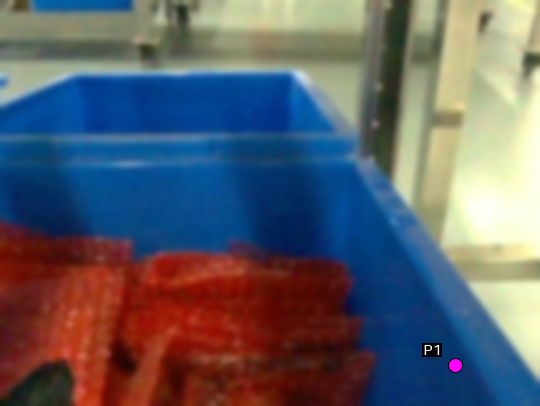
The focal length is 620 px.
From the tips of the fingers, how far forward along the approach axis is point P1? About 10.2 cm.
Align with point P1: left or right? Right.
